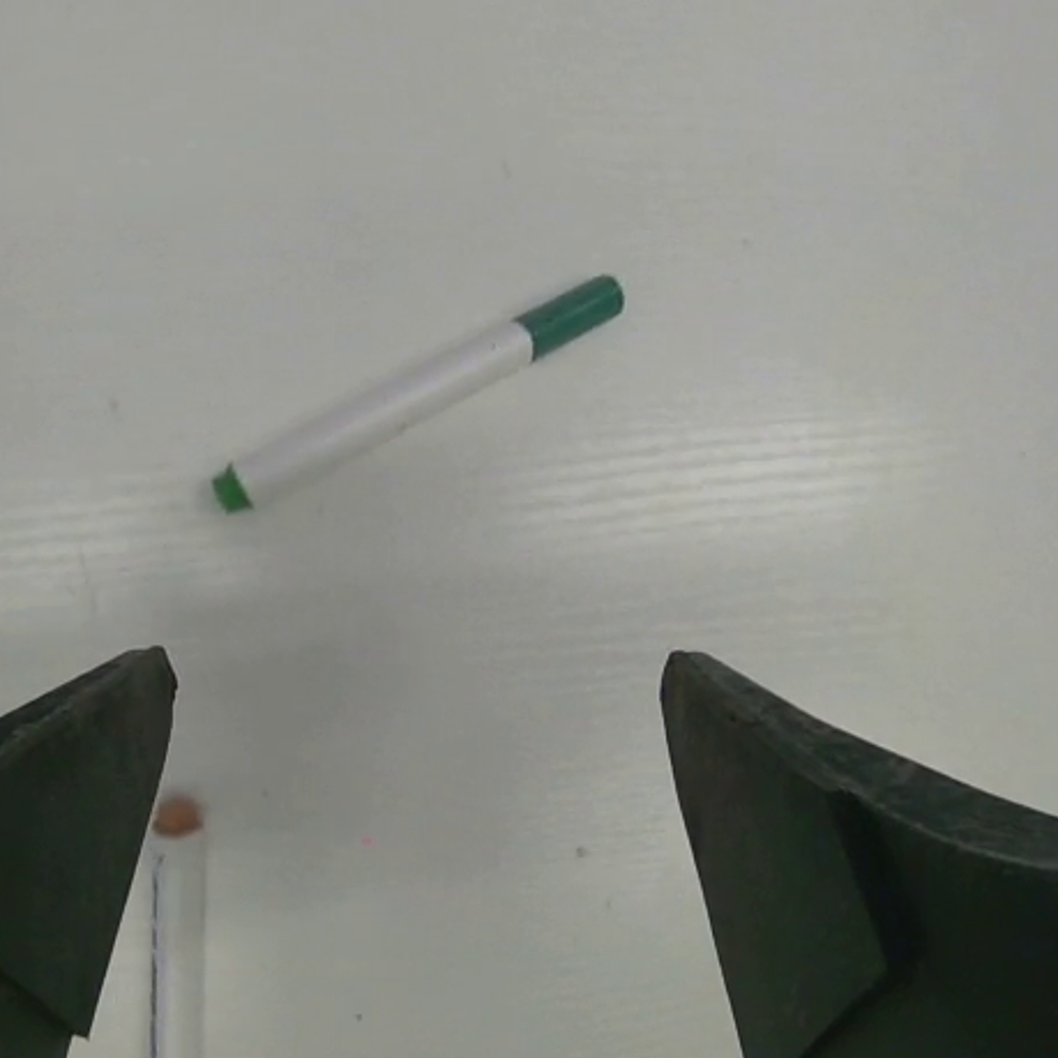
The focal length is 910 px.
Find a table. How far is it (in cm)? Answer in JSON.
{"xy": [907, 162], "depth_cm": 26.9}
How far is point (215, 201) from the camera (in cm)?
23.5
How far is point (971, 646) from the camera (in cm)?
27.9
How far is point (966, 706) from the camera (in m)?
0.280
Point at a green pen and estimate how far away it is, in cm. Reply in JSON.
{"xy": [388, 416], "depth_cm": 24.3}
